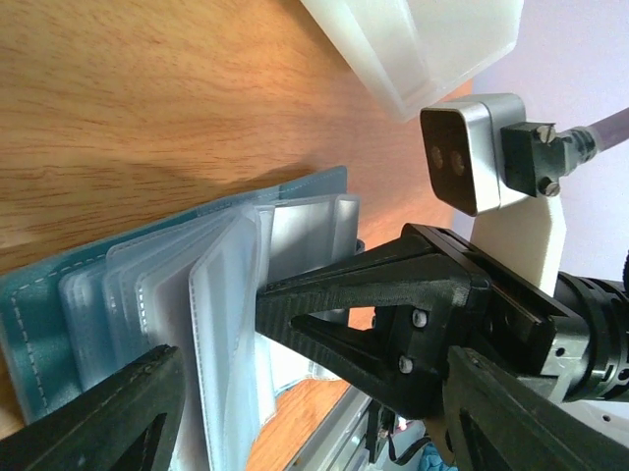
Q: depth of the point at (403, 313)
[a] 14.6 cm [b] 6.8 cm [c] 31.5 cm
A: a
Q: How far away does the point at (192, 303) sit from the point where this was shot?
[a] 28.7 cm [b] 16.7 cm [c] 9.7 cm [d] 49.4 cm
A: c
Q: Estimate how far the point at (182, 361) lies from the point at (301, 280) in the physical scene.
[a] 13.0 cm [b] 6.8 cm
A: b
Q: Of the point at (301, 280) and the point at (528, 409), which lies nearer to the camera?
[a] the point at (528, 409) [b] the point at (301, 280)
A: a
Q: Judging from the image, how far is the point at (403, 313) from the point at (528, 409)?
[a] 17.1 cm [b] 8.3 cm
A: b
